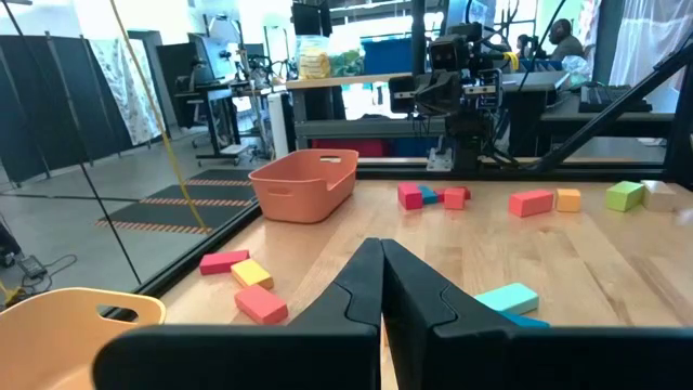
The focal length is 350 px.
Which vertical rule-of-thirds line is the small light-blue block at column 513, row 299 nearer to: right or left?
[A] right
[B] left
A
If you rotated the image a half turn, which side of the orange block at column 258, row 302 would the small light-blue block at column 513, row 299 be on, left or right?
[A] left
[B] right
A
